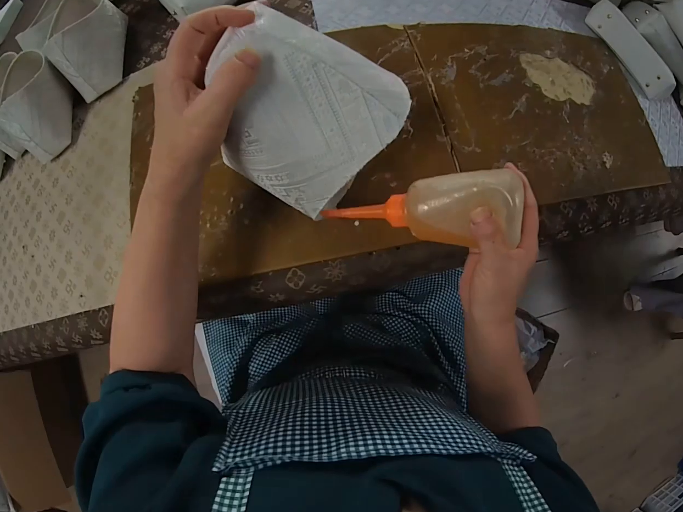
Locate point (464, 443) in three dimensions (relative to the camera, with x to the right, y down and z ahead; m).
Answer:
(0.096, 0.146, 0.221)

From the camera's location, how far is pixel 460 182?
26.2 cm

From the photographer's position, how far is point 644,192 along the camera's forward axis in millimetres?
347

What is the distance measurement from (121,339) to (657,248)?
1677 millimetres

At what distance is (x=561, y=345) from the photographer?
1033 mm

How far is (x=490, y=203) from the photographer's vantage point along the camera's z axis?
25.2 centimetres

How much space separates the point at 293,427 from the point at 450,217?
0.705 ft

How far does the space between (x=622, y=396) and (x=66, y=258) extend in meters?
1.692

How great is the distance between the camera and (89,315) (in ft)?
1.207

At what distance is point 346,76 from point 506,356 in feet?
0.957

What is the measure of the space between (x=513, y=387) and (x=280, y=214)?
313 mm

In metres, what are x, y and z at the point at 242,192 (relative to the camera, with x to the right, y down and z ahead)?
(-0.113, -0.073, 0.369)

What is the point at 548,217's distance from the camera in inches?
14.03

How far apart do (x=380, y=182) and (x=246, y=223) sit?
0.155m

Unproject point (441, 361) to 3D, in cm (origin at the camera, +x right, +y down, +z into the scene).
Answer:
(15.5, 16.3, 49.0)

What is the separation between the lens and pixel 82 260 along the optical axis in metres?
0.378

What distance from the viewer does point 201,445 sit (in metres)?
0.207

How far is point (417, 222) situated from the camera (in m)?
0.288
